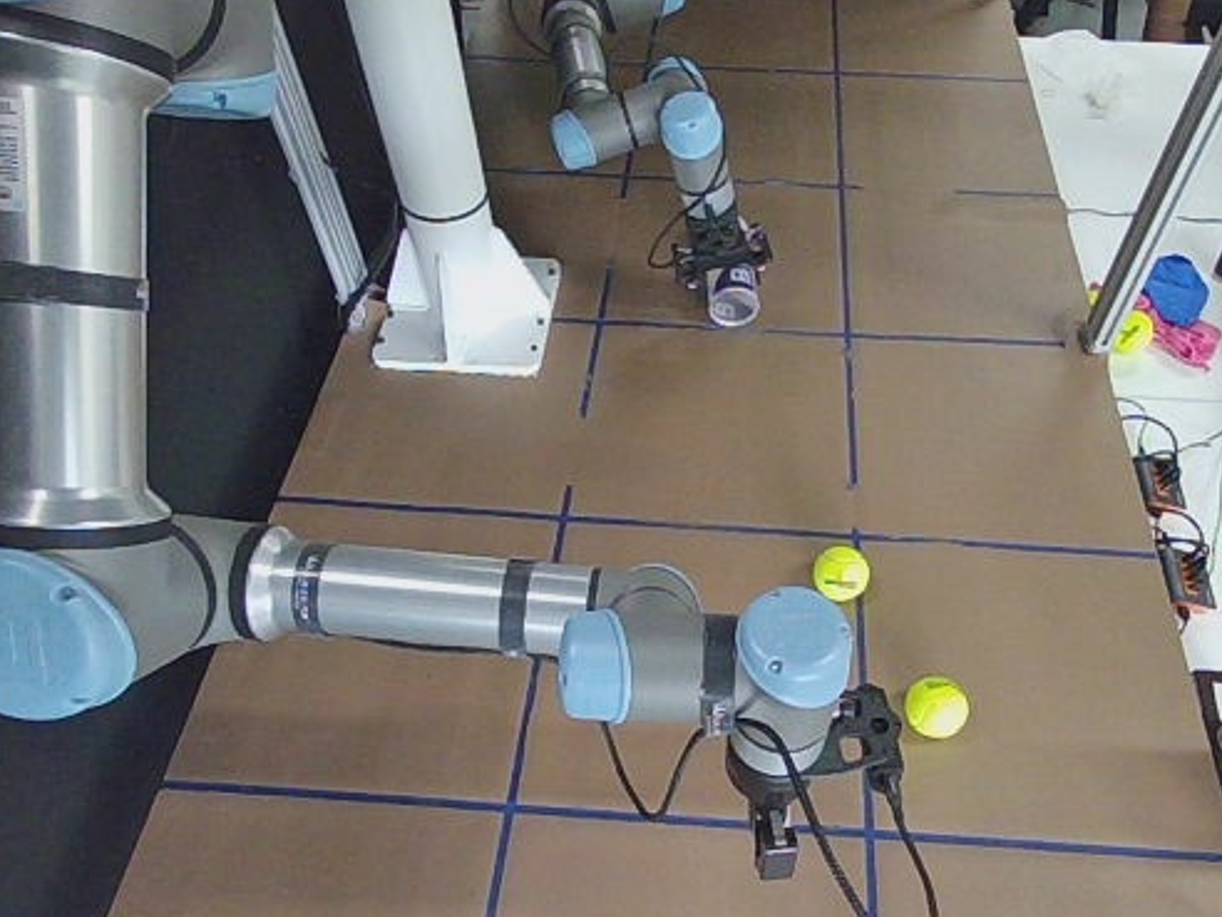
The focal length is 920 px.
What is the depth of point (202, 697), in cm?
110.2
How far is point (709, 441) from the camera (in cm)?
134.0
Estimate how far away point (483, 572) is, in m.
0.731
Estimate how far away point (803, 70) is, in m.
1.940
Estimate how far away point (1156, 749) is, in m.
1.062
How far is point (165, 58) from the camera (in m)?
0.559
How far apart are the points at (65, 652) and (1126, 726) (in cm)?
105.0
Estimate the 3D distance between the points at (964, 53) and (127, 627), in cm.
202.6
